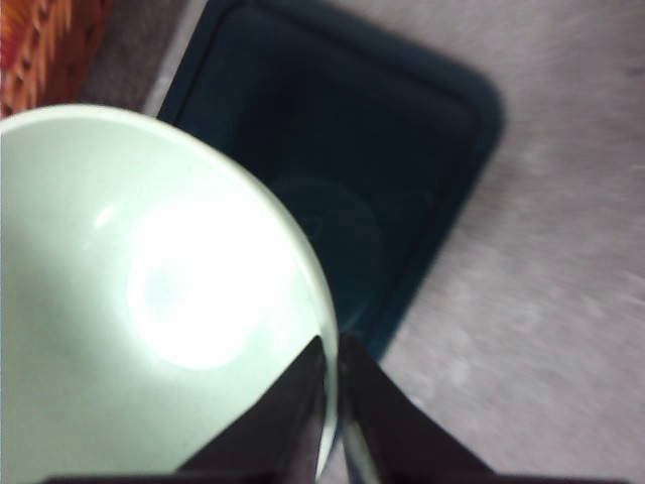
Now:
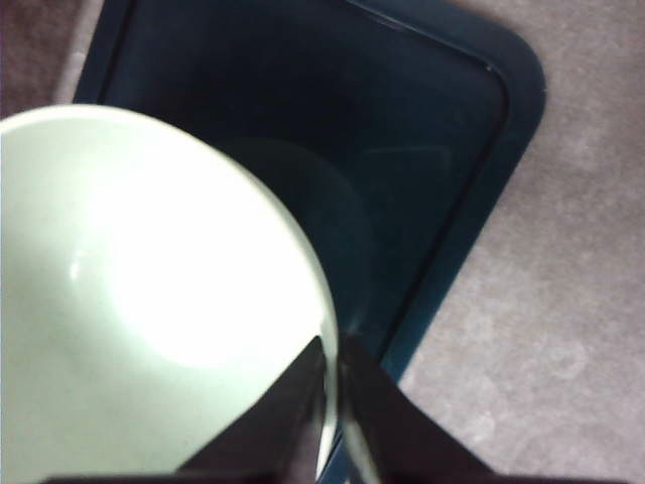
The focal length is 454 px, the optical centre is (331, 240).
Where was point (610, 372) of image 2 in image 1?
[557, 328]
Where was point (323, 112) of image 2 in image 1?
[344, 127]
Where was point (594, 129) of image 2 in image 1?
[540, 145]
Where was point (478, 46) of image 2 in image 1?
[457, 84]
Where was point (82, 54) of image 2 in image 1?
[167, 79]
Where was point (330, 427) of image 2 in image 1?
moved
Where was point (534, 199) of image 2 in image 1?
[498, 194]
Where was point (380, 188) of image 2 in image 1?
[385, 183]
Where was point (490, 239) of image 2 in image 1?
[463, 223]
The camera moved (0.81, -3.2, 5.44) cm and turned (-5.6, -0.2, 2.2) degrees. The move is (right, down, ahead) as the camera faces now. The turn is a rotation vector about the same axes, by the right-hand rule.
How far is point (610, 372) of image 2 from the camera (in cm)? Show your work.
Match in image 1: (557, 328)
Lens distortion: small
Corrected for the turn = (557, 328) rotated by (5.6, 0.2, -2.2) degrees = (558, 274)
Parallax in y = 274 - 372 = -98 px
Pixels from centre = 274 - 240 = 34 px
Depth = (focal length · move down - pixels from centre · move ahead) / parallax = (454 · (-3.2) - 34 · 5.44) / (-98) = (-1452.8 - 184.96) / (-98) = -1637.76 / (-98) = 16.7 cm
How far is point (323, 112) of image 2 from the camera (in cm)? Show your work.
Match in image 1: (344, 127)
Lens distortion: small
Corrected for the turn = (344, 127) rotated by (5.6, 0.2, -2.2) degrees = (341, 78)
Parallax in y = 78 - 112 = -34 px
Pixels from centre = 78 - 240 = -162 px
Depth = (focal length · move down - pixels from centre · move ahead) / parallax = (454 · (-3.2) - (-162) · 5.44) / (-34) = (-1452.8 - (-881.28)) / (-34) = -571.52 / (-34) = 16.8 cm
